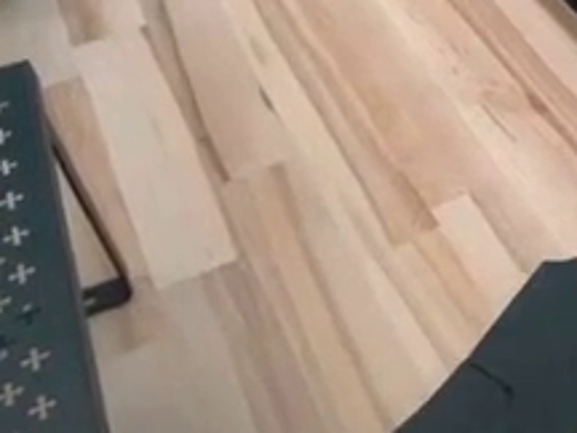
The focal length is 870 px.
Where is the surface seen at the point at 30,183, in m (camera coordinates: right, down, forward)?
(-0.083, -0.012, 0.319)

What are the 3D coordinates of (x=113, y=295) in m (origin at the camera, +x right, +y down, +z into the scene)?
(-0.080, 0.037, 0.454)

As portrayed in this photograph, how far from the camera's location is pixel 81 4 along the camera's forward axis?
0.615m

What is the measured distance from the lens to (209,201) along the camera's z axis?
48.6 centimetres

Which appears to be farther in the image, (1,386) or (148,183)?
(148,183)

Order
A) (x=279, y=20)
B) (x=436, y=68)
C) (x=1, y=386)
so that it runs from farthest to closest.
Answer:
(x=279, y=20), (x=436, y=68), (x=1, y=386)

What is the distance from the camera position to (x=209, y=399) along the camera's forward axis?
41.1cm

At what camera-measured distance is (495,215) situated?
1.459 feet

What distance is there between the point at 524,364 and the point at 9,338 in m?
0.232

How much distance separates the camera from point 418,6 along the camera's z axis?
0.563 metres

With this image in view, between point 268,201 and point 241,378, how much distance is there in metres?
0.103

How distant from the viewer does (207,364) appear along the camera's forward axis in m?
0.424

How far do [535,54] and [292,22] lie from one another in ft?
0.525

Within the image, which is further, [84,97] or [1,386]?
[84,97]

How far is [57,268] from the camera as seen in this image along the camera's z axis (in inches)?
11.57

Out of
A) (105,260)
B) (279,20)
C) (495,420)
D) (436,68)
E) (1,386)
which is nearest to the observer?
(495,420)

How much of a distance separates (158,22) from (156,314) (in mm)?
226

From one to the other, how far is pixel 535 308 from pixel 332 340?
33.8cm

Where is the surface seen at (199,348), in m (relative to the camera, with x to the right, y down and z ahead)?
(-0.038, 0.060, 0.430)

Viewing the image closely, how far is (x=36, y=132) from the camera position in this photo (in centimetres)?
33.3

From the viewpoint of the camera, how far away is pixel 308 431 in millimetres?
392

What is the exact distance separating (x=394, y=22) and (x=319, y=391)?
10.22 inches
